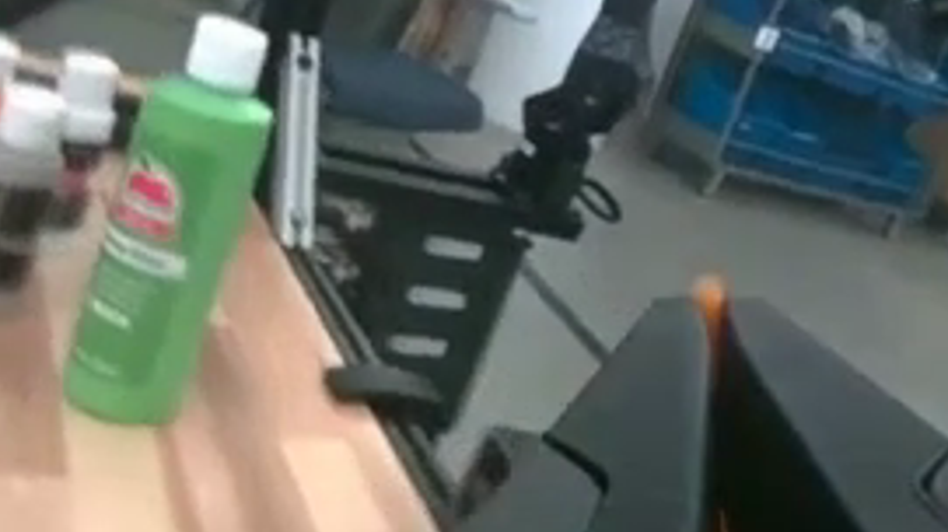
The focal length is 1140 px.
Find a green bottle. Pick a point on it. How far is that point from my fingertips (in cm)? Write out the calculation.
Where the fingertips would meet: at (734, 345), depth ≈ 11.0 cm
Green bottle: at (173, 222), depth ≈ 43.7 cm
Forward = object depth − fingertip depth = 43.7 − 11.0 = 32.7 cm
Right of the fingertips ≈ -18.7 cm
Down from the fingertips ≈ 1.0 cm
Total distance = √(forward² + right² + down²) = √(32.7² + (-18.7)² + 1.0²) = 37.7 cm
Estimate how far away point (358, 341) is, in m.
0.611
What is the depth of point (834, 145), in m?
5.509
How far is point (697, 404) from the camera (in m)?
0.081
